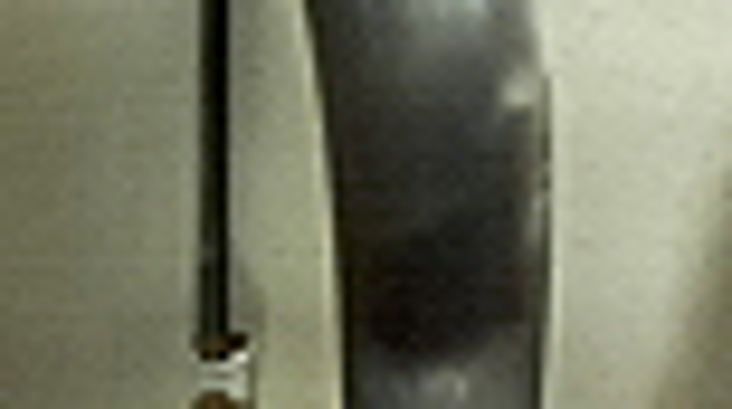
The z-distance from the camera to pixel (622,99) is 27.0 inches.
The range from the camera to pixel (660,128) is 26.7 inches.
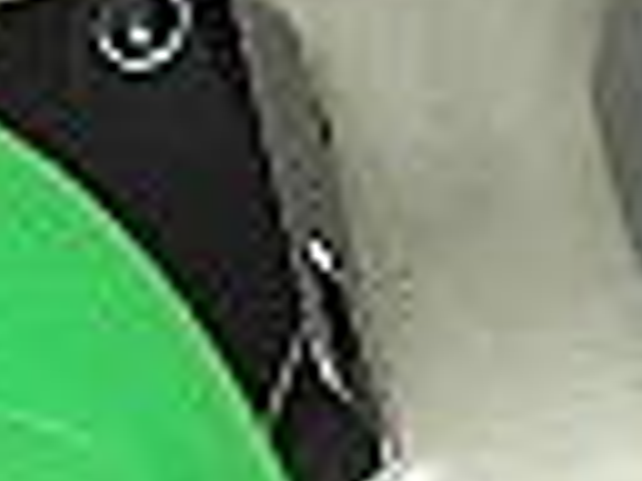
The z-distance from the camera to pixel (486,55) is 31.7 inches.
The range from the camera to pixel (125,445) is 6.0 inches.
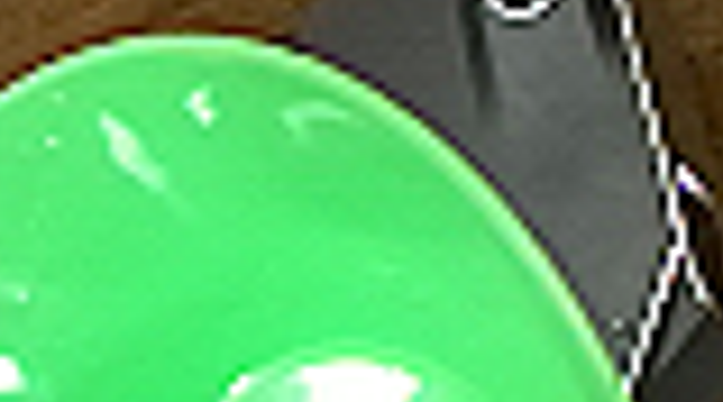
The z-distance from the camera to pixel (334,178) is 7.1 inches.
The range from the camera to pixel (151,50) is 7.3 inches.
